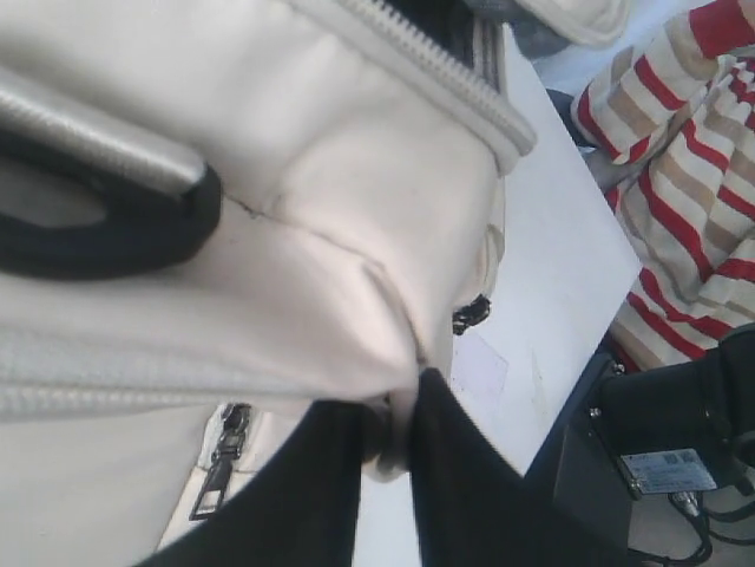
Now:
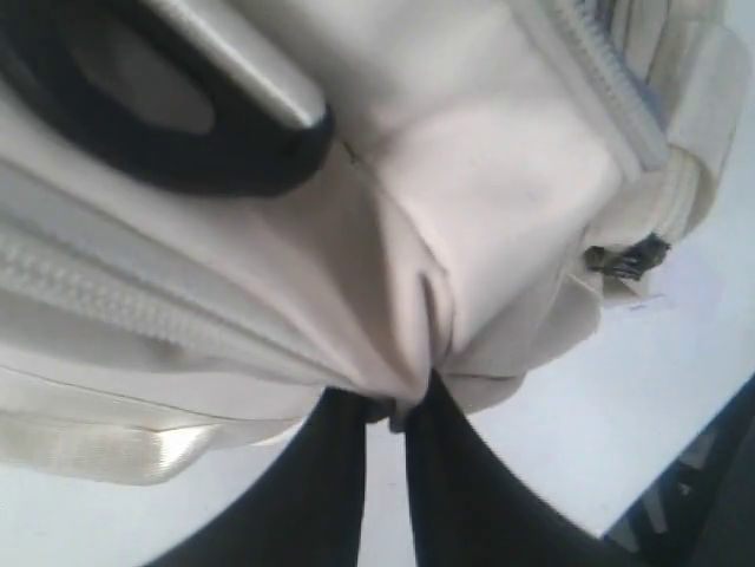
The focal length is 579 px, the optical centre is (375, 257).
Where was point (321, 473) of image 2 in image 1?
on the gripper
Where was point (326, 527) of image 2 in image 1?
on the gripper
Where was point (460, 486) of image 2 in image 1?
on the gripper
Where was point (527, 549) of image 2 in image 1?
on the gripper
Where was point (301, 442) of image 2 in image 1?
on the gripper
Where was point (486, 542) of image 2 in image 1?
on the gripper
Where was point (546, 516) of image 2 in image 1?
on the gripper
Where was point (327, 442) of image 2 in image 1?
on the gripper
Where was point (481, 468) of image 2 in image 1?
on the gripper
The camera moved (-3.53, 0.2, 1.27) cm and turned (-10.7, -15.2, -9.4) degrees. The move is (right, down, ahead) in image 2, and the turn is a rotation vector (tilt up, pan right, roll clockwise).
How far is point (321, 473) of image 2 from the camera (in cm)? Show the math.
Same point in image 1: it moves with the camera, so can't triangulate
Depth by eye ≈ 7.9 cm
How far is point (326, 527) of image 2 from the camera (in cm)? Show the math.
Same point in image 1: it moves with the camera, so can't triangulate
Depth by eye ≈ 6.7 cm
